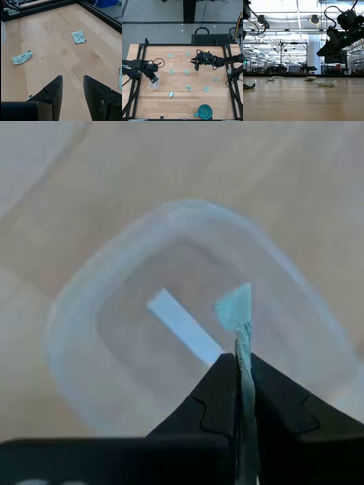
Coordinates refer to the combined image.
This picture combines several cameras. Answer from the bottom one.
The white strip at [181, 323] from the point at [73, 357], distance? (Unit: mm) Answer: About 51 millimeters.
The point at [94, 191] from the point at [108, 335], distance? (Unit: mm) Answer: About 62 millimeters.
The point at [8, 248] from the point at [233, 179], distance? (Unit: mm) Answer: About 99 millimeters.
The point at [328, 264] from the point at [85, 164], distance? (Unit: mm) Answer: About 126 millimeters.
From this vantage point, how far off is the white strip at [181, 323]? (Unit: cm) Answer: About 15.5 centimeters.
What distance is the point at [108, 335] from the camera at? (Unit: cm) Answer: About 15.1 centimeters.
